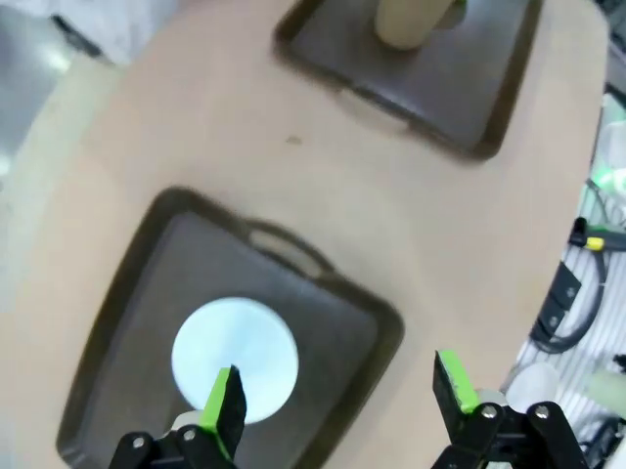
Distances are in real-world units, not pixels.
> Please compute the straight-line distance between the spot at pixel (452, 114) and the spot at pixel (553, 13).
Roughly 0.32 m.
> What's the distance from my viewpoint to the spot at pixel (115, 81)?
Roughly 0.37 m.
> Compute the norm of the vector from the spot at pixel (481, 174) to the spot at pixel (21, 234).
Roughly 0.58 m.
> what is distance of the spot at pixel (21, 234) to the camera
Roughly 0.35 m.
> Next, the distance between the spot at pixel (17, 248) and the spot at pixel (195, 90).
Roughly 0.31 m.
> Depth of the spot at pixel (553, 13) from the viewer?
Roughly 0.40 m.
